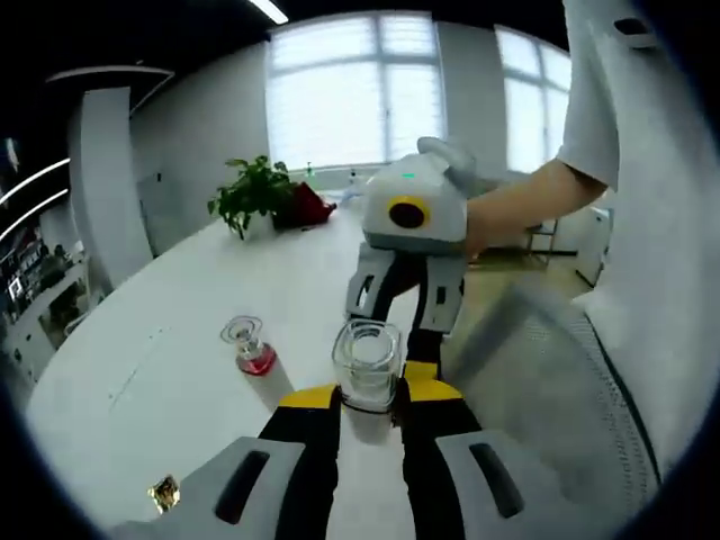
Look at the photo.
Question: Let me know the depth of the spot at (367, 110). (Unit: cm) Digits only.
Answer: 193.8

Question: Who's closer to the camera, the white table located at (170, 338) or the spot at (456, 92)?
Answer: white table located at (170, 338)

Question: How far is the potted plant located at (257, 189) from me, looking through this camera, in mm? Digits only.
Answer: 802

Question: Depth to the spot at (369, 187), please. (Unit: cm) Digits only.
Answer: 14.8

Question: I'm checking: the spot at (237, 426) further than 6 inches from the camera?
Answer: Yep

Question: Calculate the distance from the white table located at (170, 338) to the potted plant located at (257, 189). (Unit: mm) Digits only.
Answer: 614

